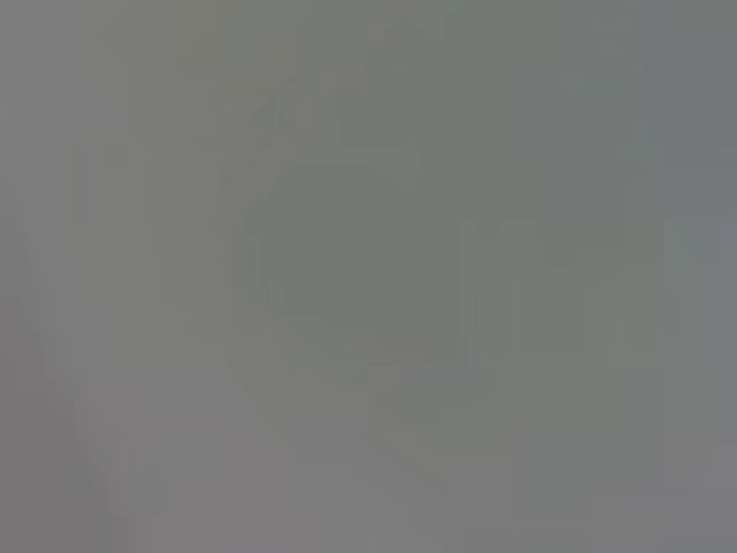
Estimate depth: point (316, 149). 255 mm
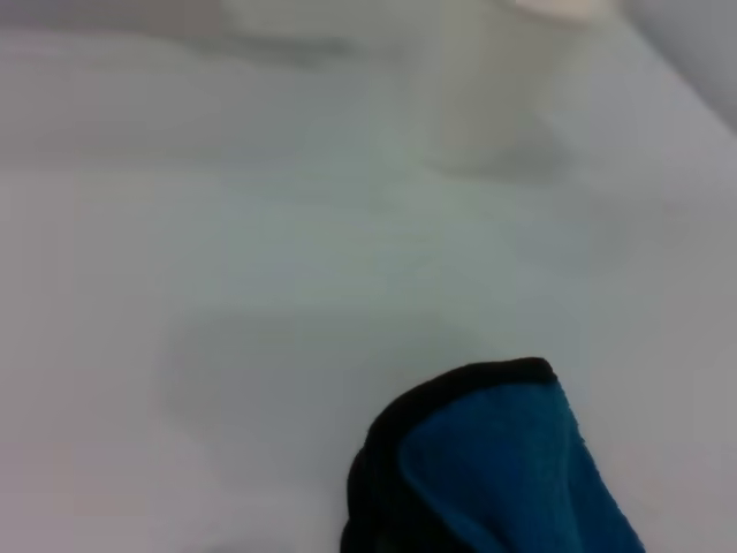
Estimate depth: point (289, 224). 294 mm
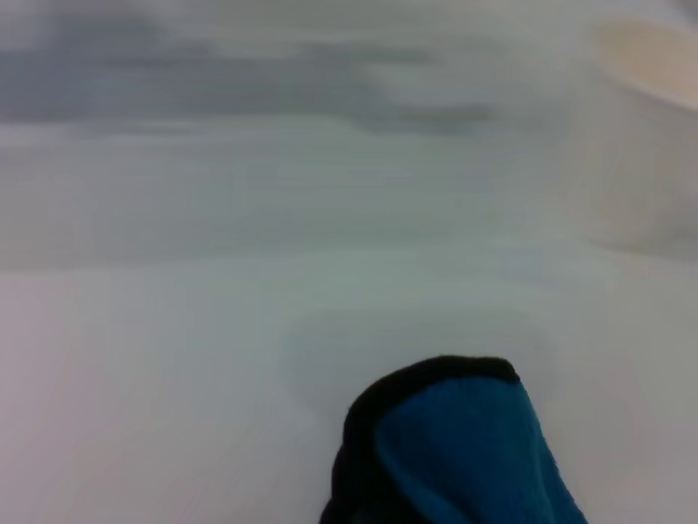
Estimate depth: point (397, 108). 389 mm
